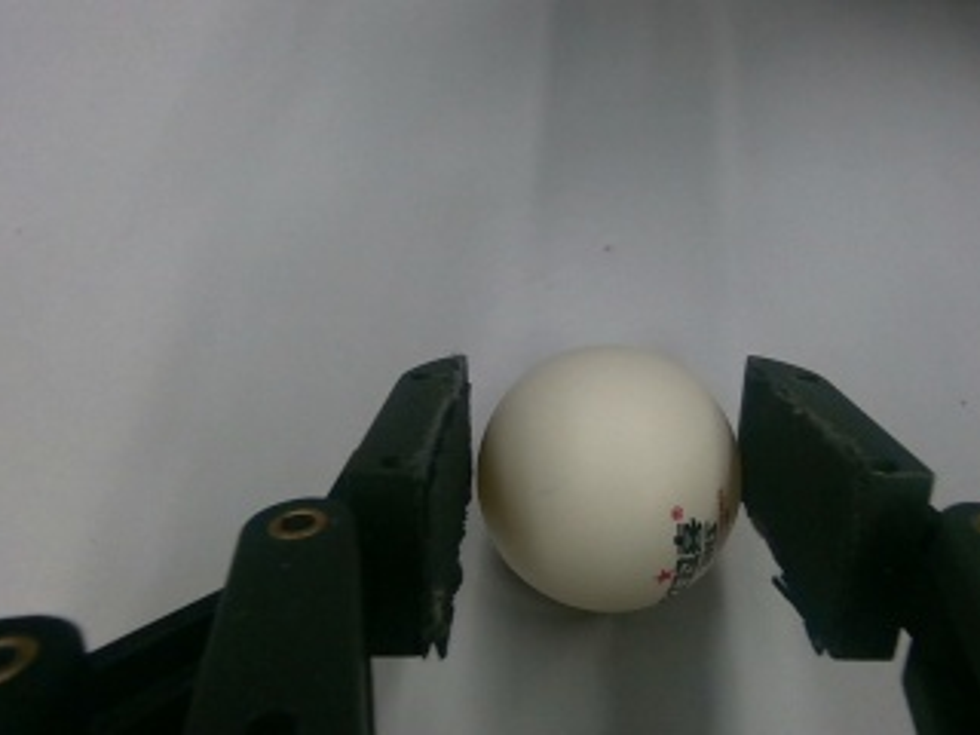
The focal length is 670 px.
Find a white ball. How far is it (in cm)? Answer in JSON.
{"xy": [607, 448], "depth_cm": 7.7}
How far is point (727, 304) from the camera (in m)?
0.14
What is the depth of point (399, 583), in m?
0.07
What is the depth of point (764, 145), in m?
0.16
